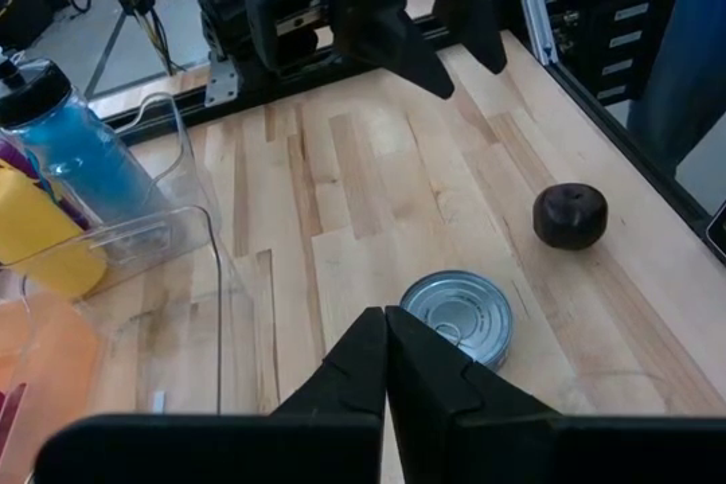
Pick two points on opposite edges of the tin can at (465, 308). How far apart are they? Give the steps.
Real size ≈ 8.0 cm
Opposite edges: (424, 278), (510, 341)
Size in the image = √((510 - 424)² + (341 - 278)²) = 107 px
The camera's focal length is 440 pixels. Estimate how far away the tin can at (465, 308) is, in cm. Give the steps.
Depth = focal length × real size / size in the image = 440 × 8.0 / 107 = 32.9 cm
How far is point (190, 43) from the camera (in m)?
2.89
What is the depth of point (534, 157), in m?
0.45
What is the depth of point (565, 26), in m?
0.61
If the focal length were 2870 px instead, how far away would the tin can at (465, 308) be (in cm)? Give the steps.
Depth = focal length × real size / size in the image = 2870 × 8.0 / 107 = 214.6 cm
